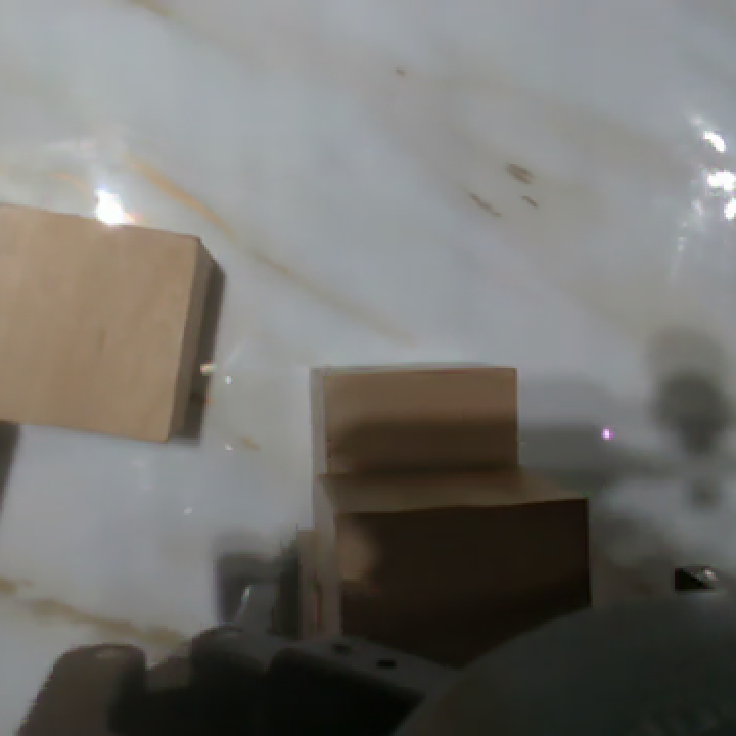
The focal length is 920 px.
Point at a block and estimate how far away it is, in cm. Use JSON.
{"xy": [97, 287], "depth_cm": 26.0}
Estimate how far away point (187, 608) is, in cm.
32.6
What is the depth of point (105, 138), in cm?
31.5
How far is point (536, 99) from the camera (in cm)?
32.9
